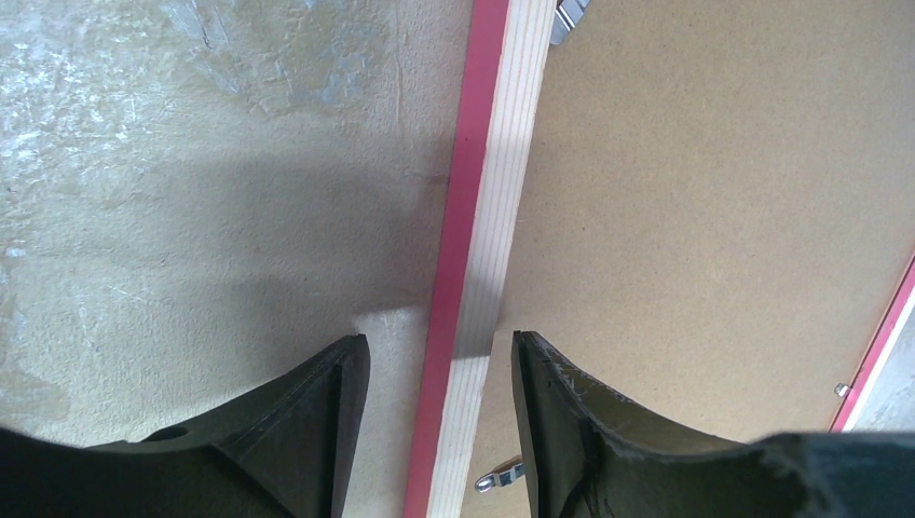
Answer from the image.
What's the left-right separation from the fingertips to the small metal clip located at (x=506, y=474)?
1. left by 26 millimeters
2. right by 26 millimeters
Answer:
2
So how far away from us is the small metal clip located at (x=506, y=474) in this picture?
1. 454 millimeters
2. 675 millimeters
3. 305 millimeters
4. 205 millimeters
Answer:
4
